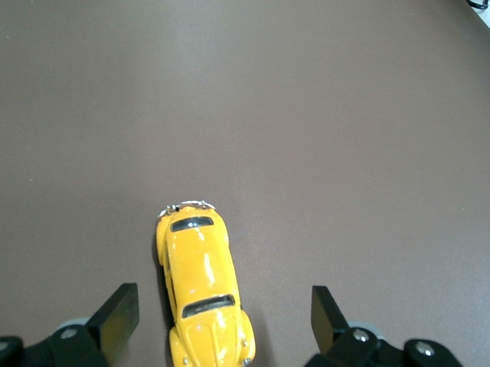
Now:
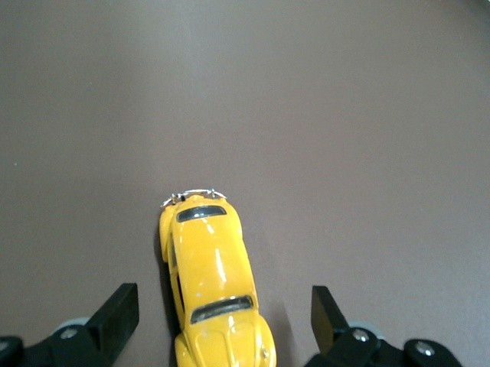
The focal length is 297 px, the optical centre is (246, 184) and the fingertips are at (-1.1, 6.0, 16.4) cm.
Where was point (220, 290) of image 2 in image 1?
[208, 290]
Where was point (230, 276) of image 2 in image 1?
[216, 277]
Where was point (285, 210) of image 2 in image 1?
[269, 218]
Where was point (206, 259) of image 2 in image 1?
[196, 263]
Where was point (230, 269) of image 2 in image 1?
[217, 271]
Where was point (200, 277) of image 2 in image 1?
[190, 278]
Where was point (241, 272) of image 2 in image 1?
[226, 274]
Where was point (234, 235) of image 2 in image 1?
[221, 242]
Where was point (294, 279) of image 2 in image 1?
[275, 279]
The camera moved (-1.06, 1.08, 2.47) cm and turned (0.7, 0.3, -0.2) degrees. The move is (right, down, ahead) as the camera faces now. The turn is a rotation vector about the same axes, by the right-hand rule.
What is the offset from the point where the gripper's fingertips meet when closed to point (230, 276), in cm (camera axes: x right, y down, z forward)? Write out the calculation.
Same point in image 1: (216, 277)
Lens distortion: small
Without the rotation = (216, 277) rotated by (-0.7, -0.3, 0.2) degrees = (214, 281)
Parallax in x = 214 - 230 = -16 px
Pixels from centre = 214 - 246 = -32 px
Depth = (focal length · move right - pixels from centre · move ahead) / parallax = (297 · (-1.06) - (-32) · 2.47) / (-16) = (-314.82 - (-79.04)) / (-16) = -235.78 / (-16) = 14.7 cm
Right of the camera = (x - centre x) · depth / focal length = (230 - 246) · 14.7 / 297 = -0.8 cm
Down from the camera = (y - centre y) · depth / focal length = (276 - 184) · 14.7 / 297 = 4.6 cm
From the fingertips = (right, down, depth) - fingertips = (-0.8, 4.6, 14.7) - (-1.1, 6.0, 16.4) = (0.3, -1.4, -1.7) cm
Between the fingers? maybe
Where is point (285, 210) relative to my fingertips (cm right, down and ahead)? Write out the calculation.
Same point in image 1: (269, 218)
Lens distortion: small
Without the rotation = (269, 218) rotated by (-0.7, -0.3, 0.2) degrees = (267, 222)
Parallax in x = 267 - 285 = -18 px
Pixels from centre = 267 - 246 = 21 px
Depth = (focal length · move right - pixels from centre · move ahead) / parallax = (297 · (-1.06) - 21 · 2.47) / (-18) = (-314.82 - 51.87) / (-18) = -366.69 / (-18) = 20.4 cm
Right of the camera = (x - centre x) · depth / focal length = (285 - 246) · 20.4 / 297 = 2.7 cm
Down from the camera = (y - centre y) · depth / focal length = (210 - 184) · 20.4 / 297 = 1.8 cm
From the fingertips = (right, down, depth) - fingertips = (2.7, 1.8, 20.4) - (-1.1, 6.0, 16.4) = (3.8, -4.2, 4.0) cm
Between the fingers? no
